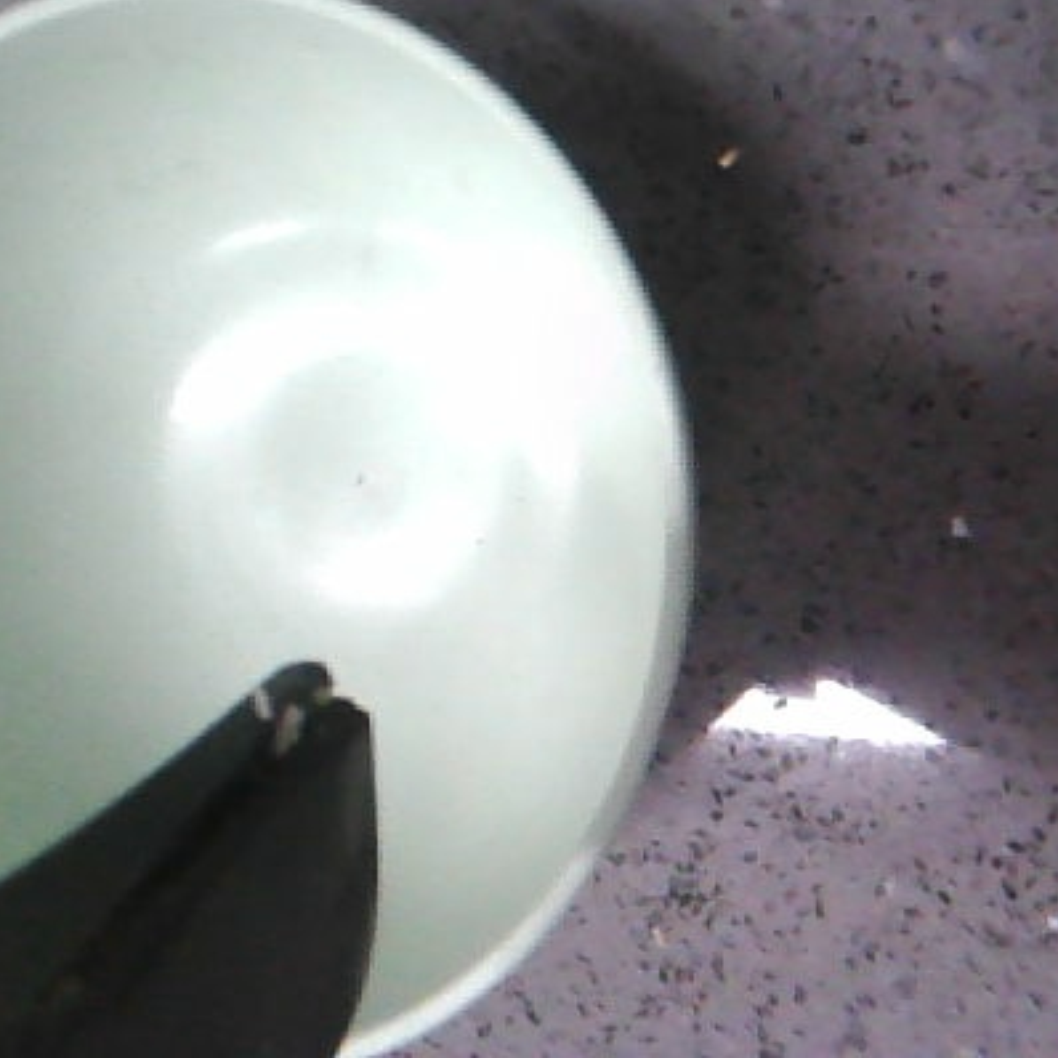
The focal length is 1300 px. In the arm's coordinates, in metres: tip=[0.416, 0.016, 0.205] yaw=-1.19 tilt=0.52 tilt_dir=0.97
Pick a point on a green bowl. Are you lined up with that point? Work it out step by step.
Green bowl: pixel (221, 474)
Spot straight below the gripper: (871, 638)
Gap right in the image ≈ -0.105 m
Gap up in the image ≈ 0.027 m
Image right, in the arm's axes = (cos(yaw), sin(yaw)) = (cos(-1.19), sin(-1.19)) = (0.372, -0.928)
Image up, in the arm's axes = (-sin(yaw), cos(yaw)) = (0.928, 0.372)
Move = gap right × image right + gap up × image up = -0.105 × (0.372, -0.928) + 0.027 × (0.928, 0.372) = (-0.014, 0.107) m
New position = tip + move = (0.416, 0.016) + (-0.014, 0.107) = (0.402, 0.123) m
Length of the move = √((-0.014)² + 0.107²) = 0.108 m
Lined up (within 0.02 m)? 0.108 ≥ 0.02, so no
